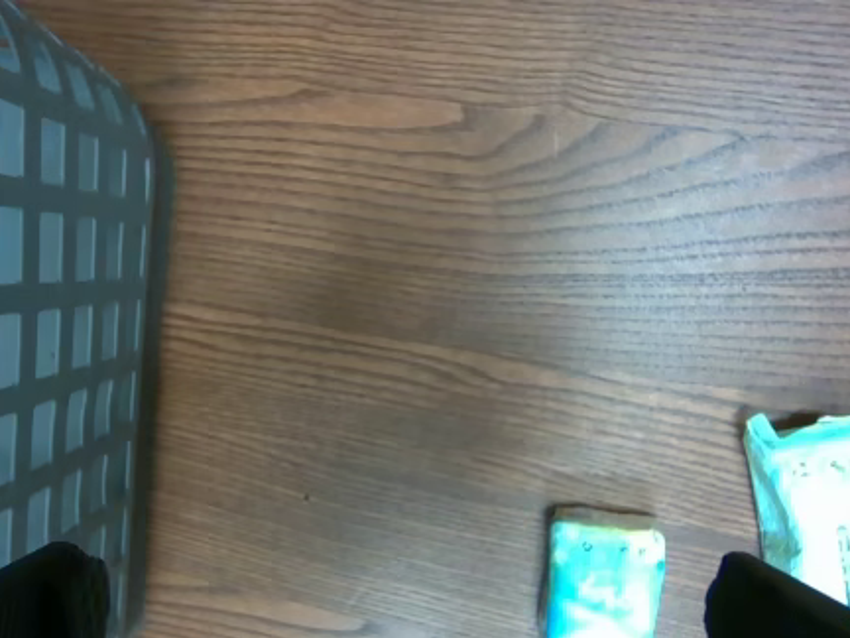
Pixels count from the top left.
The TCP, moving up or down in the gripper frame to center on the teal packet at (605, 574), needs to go 0.156 m down.
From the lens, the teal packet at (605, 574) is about 0.305 m away.
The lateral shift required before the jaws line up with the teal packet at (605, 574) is 0.099 m to the right.
